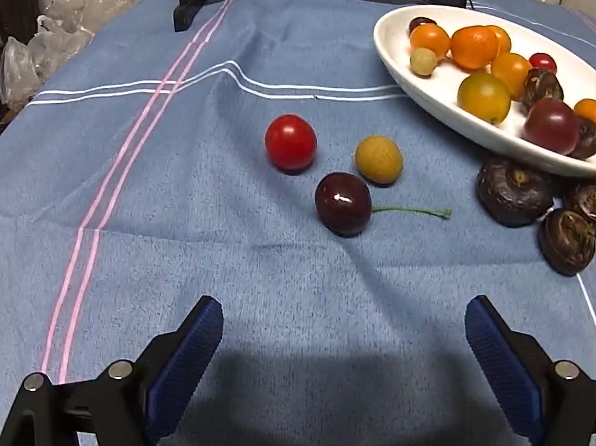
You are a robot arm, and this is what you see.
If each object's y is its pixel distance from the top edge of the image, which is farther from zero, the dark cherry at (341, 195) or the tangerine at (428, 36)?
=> the dark cherry
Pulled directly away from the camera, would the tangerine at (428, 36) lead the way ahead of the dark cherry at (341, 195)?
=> yes
